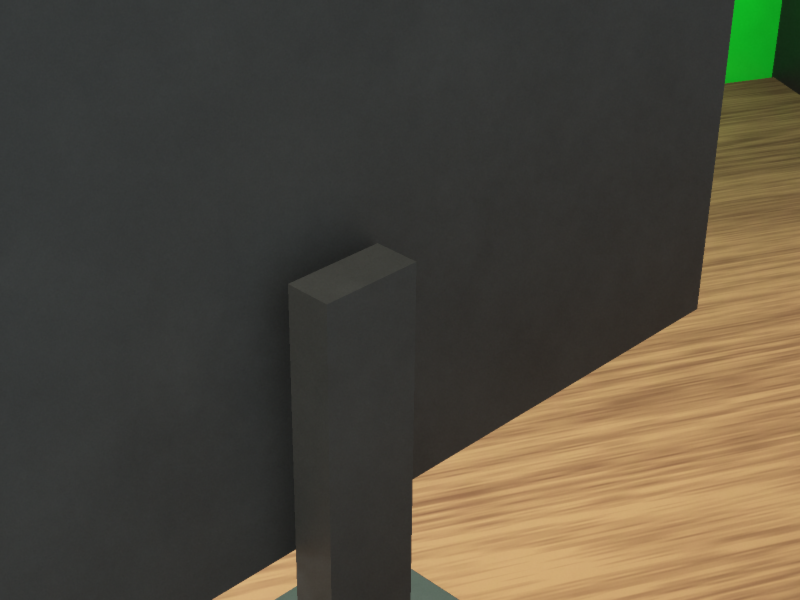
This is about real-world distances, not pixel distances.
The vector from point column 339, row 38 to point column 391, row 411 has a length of 0.18 meters.
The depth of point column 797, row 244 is 1.32 meters.
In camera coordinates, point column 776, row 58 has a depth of 1.64 meters.
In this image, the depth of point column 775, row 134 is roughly 1.52 meters.
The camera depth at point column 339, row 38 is 0.65 meters.
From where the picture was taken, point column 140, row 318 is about 0.63 meters away.
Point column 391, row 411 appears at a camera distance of 0.73 meters.
